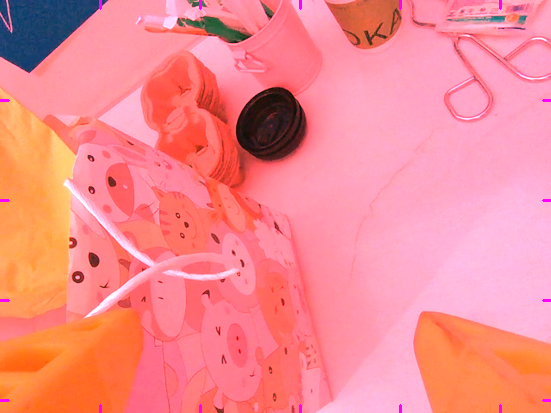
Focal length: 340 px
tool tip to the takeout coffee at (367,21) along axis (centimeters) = 35.0
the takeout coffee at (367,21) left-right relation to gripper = right
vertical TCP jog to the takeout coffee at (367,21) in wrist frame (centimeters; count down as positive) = -8.9
